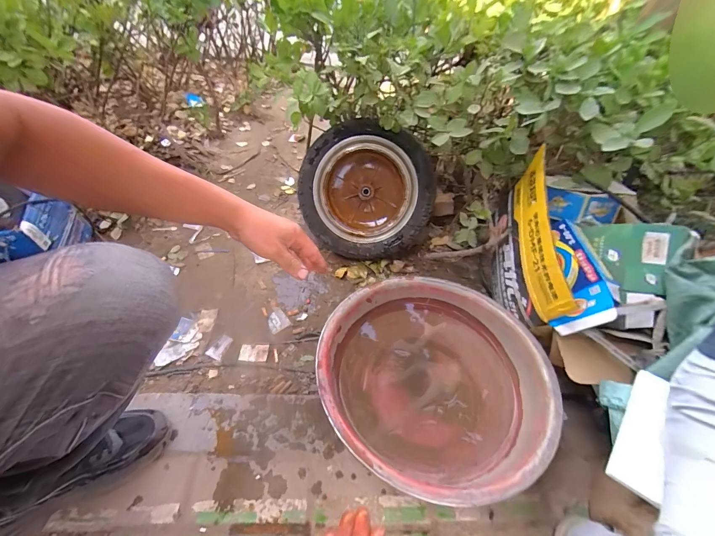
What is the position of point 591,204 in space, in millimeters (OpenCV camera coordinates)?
(423, -114, 582)

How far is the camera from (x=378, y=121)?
773 mm

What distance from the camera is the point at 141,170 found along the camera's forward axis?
0.36m

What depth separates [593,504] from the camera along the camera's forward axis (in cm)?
50.3

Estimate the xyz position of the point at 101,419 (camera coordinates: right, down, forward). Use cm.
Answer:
(-26.4, 15.6, 33.3)

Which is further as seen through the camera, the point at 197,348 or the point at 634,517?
the point at 197,348

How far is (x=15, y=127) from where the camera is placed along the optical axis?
288 mm

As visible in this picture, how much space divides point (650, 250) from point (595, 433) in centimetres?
35.6

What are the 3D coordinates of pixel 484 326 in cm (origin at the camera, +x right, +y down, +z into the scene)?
(26.7, 12.3, 68.0)

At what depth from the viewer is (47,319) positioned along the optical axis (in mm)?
250

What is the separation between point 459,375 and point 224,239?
28.42 inches

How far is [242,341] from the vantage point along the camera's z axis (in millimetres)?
723

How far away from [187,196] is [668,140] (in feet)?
2.71

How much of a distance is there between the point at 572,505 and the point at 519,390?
0.19 meters

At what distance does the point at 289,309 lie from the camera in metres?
0.79

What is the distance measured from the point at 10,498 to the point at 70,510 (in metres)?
0.16

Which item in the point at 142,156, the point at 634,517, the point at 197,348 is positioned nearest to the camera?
the point at 142,156

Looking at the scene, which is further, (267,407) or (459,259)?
(459,259)

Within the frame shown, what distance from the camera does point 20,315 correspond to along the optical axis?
247 millimetres

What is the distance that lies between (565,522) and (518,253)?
0.46 metres

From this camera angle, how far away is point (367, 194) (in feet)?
2.88

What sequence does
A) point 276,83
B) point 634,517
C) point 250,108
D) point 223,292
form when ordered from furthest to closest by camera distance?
point 276,83, point 250,108, point 223,292, point 634,517

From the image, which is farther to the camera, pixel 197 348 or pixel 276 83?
pixel 276 83
